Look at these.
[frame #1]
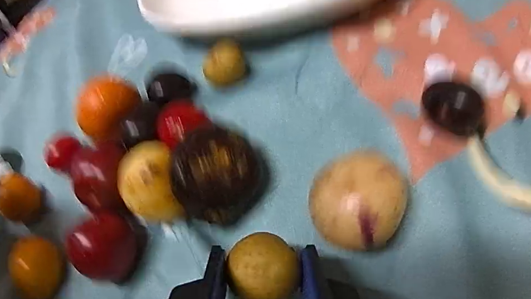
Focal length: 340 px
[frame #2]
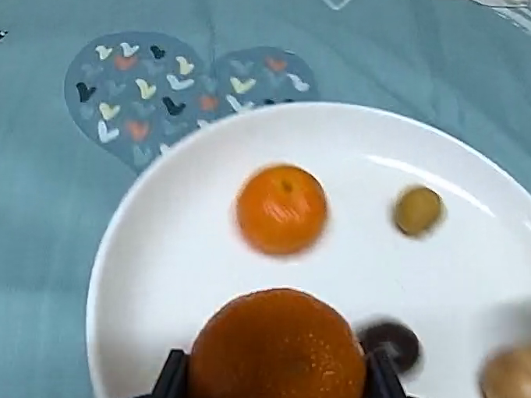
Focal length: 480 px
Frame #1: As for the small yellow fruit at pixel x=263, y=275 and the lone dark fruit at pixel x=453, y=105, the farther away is the lone dark fruit.
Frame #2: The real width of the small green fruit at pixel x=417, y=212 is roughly 3 cm.
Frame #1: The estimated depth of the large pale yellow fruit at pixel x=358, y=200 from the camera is 13 cm.
